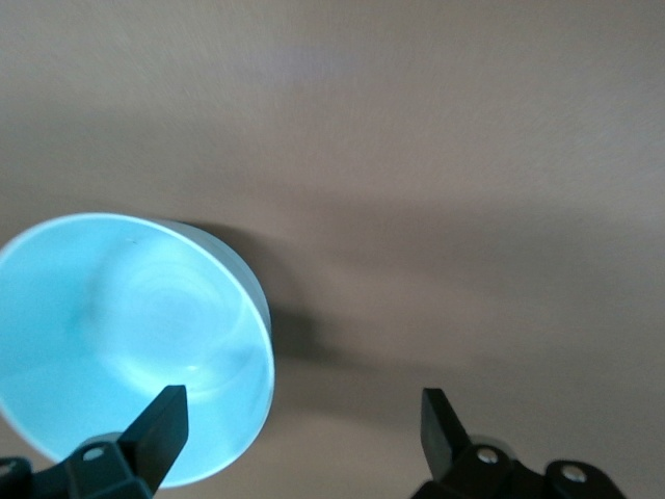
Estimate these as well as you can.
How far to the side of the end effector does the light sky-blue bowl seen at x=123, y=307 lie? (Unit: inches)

left: 3.6

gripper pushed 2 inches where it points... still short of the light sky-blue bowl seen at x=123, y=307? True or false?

False.

